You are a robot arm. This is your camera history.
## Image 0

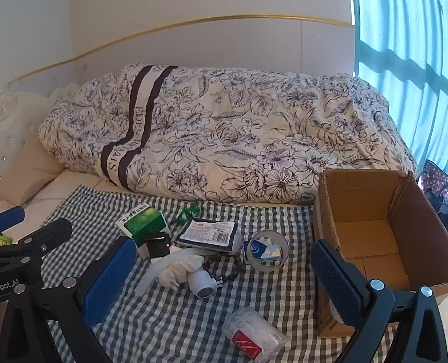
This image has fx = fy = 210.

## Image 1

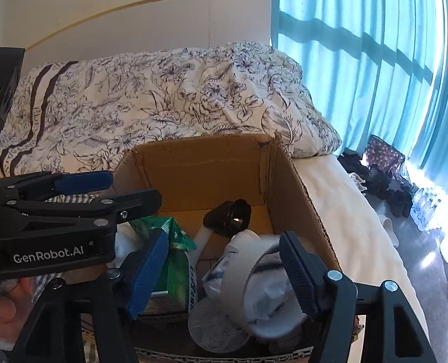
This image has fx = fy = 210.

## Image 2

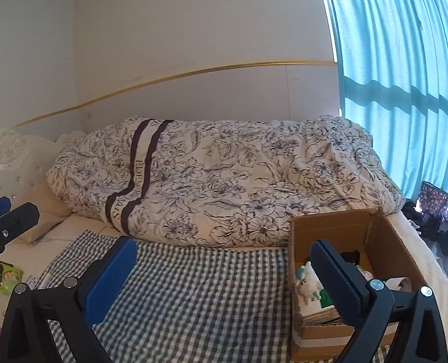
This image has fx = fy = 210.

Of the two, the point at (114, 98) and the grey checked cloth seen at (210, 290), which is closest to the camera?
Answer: grey checked cloth seen at (210, 290)
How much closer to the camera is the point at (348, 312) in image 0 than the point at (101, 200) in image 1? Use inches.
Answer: 1.6
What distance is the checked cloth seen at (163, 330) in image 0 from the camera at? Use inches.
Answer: 11.2
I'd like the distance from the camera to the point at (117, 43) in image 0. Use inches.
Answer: 43.7
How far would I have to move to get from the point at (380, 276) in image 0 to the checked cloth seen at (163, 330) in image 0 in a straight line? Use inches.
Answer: 16.8
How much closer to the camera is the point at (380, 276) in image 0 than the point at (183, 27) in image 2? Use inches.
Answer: 30.9
